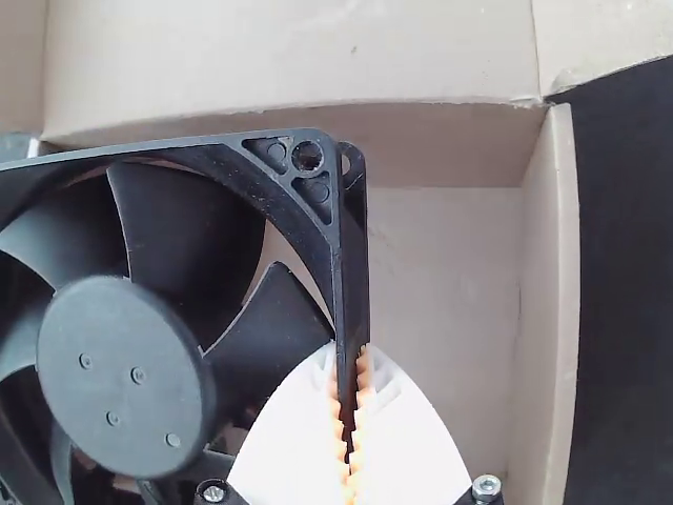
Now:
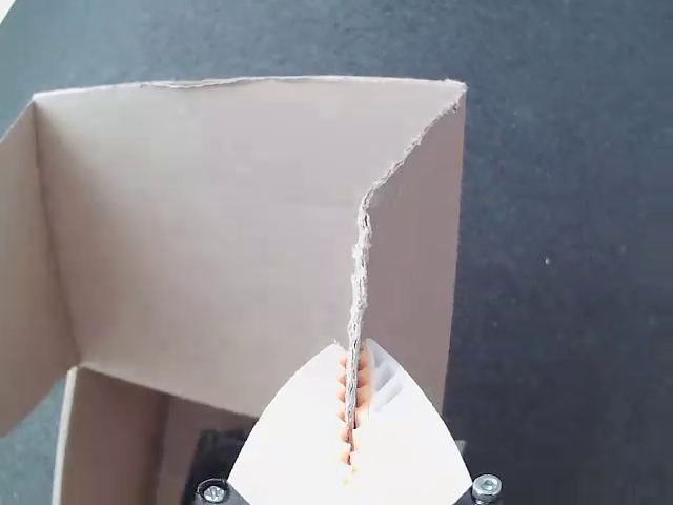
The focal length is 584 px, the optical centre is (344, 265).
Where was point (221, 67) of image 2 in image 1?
out of view
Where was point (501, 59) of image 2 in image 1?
out of view
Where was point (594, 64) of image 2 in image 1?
out of view
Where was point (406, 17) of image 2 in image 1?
out of view
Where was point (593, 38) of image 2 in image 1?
out of view
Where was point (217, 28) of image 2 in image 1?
out of view
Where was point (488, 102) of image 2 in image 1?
out of view
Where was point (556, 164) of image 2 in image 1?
out of view
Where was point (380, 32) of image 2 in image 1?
out of view
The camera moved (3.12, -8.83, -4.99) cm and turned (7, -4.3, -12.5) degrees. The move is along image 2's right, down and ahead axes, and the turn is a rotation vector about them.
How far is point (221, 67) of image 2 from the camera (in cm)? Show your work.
Same point in image 1: out of view, so can't triangulate
Estimated depth ~ 38.8 cm
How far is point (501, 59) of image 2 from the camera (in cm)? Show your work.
Same point in image 1: out of view, so can't triangulate
Estimated depth ~ 33.6 cm
